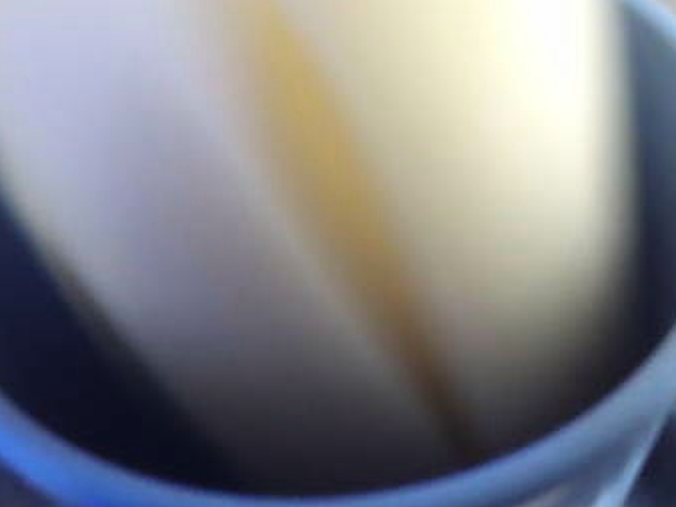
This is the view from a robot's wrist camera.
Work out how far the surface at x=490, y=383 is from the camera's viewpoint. It's about 0.11 m away.
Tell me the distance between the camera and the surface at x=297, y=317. It's about 0.10 m away.
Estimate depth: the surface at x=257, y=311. Roughly 0.10 m.
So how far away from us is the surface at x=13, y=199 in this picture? It's about 0.11 m away.
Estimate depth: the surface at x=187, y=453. Roughly 0.11 m from the viewpoint.
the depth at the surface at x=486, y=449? The depth is 0.10 m.
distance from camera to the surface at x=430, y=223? Maybe 0.11 m.
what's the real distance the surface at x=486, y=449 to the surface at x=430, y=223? The distance is about 0.03 m.
